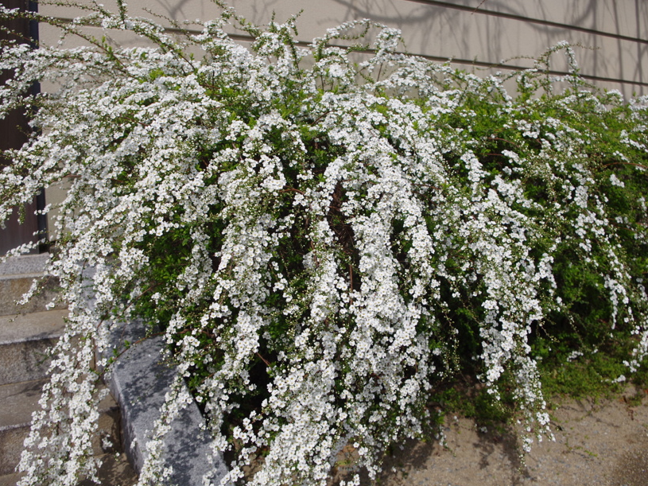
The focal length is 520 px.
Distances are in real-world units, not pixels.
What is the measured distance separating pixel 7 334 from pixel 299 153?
1971mm

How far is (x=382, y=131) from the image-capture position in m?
2.89

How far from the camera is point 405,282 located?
236cm

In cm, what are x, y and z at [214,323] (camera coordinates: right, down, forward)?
(-51, 38, 245)

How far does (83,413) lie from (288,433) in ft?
2.80

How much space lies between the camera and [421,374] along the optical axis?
7.95 ft

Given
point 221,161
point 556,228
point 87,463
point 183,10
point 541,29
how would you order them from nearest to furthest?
point 87,463 < point 221,161 < point 556,228 < point 183,10 < point 541,29

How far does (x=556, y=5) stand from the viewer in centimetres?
634

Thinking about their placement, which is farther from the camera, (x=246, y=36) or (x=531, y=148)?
(x=246, y=36)

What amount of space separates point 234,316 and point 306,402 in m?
0.74

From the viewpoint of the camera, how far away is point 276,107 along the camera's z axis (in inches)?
114

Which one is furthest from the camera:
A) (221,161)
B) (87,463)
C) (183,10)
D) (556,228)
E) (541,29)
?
(541,29)

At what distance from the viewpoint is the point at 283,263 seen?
101 inches

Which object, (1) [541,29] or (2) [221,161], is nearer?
(2) [221,161]

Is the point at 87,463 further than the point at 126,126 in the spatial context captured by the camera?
No

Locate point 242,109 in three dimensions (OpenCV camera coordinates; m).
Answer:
(-0.45, -0.74, 2.88)

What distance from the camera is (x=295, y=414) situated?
2.11 meters

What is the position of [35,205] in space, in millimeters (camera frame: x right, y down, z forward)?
(-2098, -272, 3765)

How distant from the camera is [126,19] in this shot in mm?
3199

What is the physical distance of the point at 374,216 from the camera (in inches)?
92.6

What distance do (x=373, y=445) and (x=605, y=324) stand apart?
2.11m

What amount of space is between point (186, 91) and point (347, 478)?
2140mm

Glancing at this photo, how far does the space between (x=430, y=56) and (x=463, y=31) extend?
1.80 feet
